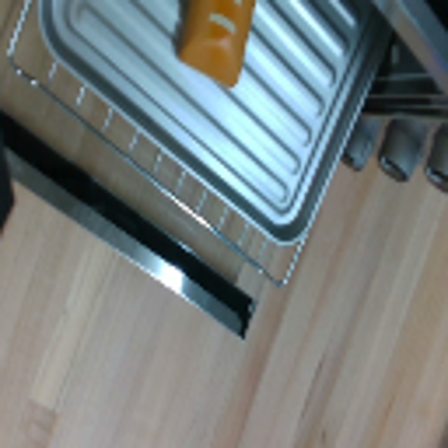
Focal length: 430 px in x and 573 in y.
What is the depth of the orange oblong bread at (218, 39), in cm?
33.9
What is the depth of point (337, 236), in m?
0.527
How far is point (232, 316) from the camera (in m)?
0.462
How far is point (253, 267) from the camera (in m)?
0.495
